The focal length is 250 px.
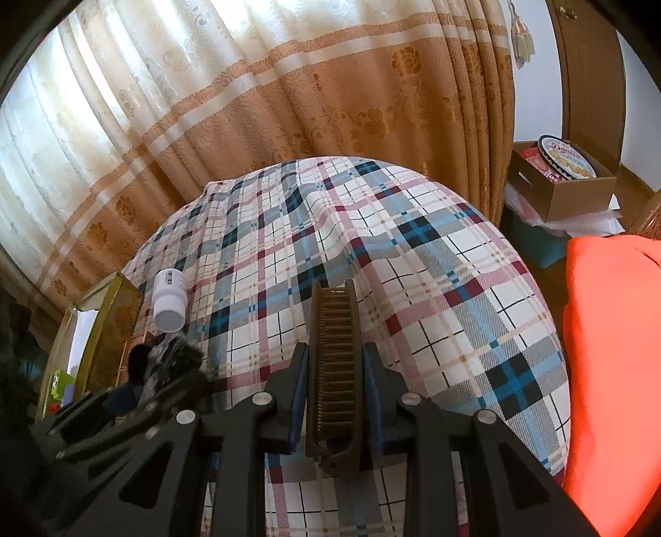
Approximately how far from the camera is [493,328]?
102mm

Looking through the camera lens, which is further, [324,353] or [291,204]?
[291,204]

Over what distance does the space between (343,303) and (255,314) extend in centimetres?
7.6

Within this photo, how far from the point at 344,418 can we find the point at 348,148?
0.57 m

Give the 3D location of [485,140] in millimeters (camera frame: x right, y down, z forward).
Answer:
(392, -371, 489)

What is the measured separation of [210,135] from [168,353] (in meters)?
0.47

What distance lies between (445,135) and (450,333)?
60.7cm

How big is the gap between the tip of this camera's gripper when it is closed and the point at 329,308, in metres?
0.02

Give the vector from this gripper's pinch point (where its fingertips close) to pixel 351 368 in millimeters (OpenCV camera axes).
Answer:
(7, 1, -21)

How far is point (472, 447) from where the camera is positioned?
5.8 centimetres

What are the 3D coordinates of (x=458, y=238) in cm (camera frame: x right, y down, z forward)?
(7.7, -2.8, 14.1)

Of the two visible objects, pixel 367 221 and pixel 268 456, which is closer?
pixel 268 456

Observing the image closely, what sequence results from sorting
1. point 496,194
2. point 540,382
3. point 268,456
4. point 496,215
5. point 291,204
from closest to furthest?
1. point 540,382
2. point 268,456
3. point 291,204
4. point 496,194
5. point 496,215

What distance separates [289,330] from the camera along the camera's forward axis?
0.505 ft

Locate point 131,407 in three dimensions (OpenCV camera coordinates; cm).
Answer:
(-13.5, 8.2, 11.4)

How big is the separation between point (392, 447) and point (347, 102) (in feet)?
2.04

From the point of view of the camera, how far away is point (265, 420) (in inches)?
2.82

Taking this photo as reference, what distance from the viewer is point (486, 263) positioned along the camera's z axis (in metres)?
0.12

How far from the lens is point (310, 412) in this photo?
0.312 ft

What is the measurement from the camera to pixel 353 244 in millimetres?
165

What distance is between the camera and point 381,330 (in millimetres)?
127

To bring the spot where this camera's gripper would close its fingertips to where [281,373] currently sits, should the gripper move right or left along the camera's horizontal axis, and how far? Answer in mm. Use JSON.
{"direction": "left", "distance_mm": 21}

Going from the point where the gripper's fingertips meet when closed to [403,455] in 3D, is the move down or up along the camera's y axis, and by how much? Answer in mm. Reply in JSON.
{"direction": "down", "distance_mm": 35}

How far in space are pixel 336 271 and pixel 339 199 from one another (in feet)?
0.25

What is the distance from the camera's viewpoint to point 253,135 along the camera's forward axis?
0.43 meters

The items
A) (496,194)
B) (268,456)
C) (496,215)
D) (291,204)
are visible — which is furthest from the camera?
(496,215)
